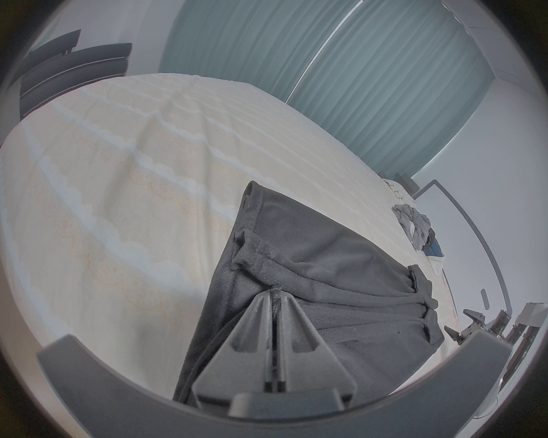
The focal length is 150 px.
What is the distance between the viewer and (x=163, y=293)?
2.83 inches

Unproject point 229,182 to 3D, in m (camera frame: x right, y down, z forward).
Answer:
(-0.047, -0.040, 0.156)

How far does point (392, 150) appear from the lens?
1.24 meters

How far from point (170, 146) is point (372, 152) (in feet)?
5.87

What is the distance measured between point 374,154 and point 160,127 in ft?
5.95

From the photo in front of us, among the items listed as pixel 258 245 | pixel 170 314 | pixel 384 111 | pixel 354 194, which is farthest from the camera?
pixel 384 111

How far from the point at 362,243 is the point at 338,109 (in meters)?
1.50

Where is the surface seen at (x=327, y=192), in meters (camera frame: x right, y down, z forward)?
(0.105, -0.051, 0.273)

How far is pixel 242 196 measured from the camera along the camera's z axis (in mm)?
152

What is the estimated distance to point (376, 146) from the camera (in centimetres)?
126.7

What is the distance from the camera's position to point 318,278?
12.6 cm

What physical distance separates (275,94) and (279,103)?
2.026 ft

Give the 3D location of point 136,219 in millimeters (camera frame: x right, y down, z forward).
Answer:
(-100, 0, 85)

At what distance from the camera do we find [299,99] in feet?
3.78

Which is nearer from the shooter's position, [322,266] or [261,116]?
[322,266]

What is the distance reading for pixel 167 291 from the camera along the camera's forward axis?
0.243 ft

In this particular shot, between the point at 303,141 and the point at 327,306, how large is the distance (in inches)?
17.03

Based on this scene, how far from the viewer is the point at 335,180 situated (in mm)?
346

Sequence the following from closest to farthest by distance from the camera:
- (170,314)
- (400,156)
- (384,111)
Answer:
(170,314), (384,111), (400,156)

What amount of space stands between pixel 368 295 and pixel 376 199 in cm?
47.1

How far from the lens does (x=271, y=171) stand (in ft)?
0.69

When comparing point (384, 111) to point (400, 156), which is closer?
point (384, 111)

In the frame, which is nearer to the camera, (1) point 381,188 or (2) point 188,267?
(2) point 188,267
